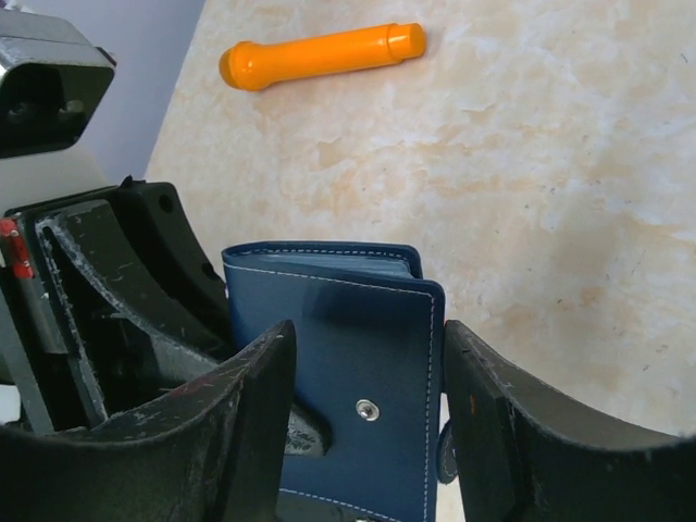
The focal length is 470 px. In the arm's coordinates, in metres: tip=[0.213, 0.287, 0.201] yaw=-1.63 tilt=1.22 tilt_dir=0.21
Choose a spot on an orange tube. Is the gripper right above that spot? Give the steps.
Orange tube: at (255, 65)
Spot straight below the gripper: (375, 330)
Gap right in the image ≈ -0.239 m
Gap up in the image ≈ 0.287 m
Image right, in the arm's axes = (cos(yaw), sin(yaw)) = (cos(-1.63), sin(-1.63)) = (-0.059, -0.998)
Image up, in the arm's axes = (-sin(yaw), cos(yaw)) = (0.998, -0.059)
Move = gap right · image right + gap up · image up = -0.239 · (-0.059, -0.998) + 0.287 · (0.998, -0.059) = (0.301, 0.222) m
New position = tip + move = (0.213, 0.287) + (0.301, 0.222) = (0.514, 0.509) m
Distance to move = √(0.301² + 0.222²) = 0.374 m
Lined up (within 0.02 m)? 0.374 ≥ 0.02, so no
